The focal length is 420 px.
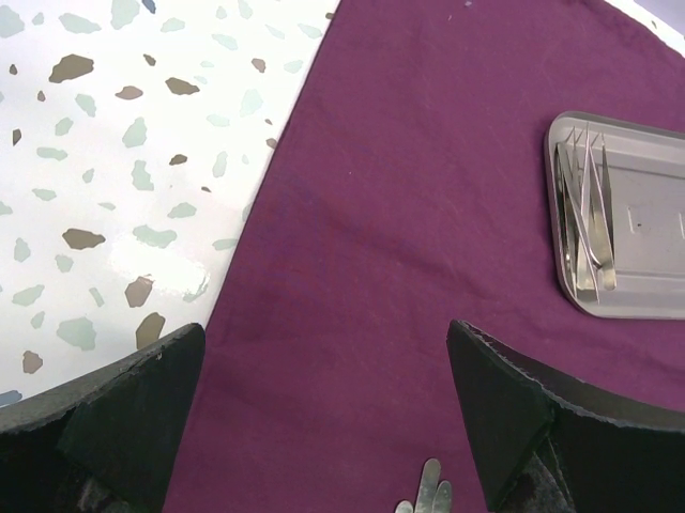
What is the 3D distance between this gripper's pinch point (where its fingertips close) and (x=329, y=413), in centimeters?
10.8

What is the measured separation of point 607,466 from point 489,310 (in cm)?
22.6

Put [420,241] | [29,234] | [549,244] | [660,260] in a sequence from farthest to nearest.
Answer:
[660,260] > [549,244] > [420,241] > [29,234]

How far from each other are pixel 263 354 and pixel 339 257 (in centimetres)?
7.3

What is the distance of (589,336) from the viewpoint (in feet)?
0.987

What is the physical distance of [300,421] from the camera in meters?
0.231

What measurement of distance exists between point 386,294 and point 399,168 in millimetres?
86

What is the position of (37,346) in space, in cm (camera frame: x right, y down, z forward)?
(-15.4, 4.3, 20.4)

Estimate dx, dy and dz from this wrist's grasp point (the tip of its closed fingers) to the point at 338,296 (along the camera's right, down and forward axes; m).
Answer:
(0.002, -0.002, 0.103)

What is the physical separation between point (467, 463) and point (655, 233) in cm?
24.8

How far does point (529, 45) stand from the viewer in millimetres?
342

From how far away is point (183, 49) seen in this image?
10.06 inches

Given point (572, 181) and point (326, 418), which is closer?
point (326, 418)

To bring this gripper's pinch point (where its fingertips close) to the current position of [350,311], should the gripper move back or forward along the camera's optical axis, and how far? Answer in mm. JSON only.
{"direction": "forward", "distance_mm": 103}

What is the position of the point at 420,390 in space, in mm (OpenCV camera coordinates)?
(43, 80, 255)

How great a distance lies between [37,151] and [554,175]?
0.338 metres

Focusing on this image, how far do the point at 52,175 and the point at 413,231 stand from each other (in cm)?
20.9

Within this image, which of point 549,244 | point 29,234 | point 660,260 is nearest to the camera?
point 29,234

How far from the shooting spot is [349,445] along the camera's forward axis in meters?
0.236

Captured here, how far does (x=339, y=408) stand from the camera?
0.239m

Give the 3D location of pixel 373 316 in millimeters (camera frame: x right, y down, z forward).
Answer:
(14, 35, 255)

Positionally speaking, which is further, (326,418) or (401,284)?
(401,284)

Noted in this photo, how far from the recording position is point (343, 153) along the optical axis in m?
0.270

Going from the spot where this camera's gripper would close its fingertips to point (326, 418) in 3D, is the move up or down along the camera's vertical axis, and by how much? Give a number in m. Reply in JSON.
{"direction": "down", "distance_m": 0.065}

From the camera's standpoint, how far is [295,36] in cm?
28.0

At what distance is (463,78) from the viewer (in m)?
0.313
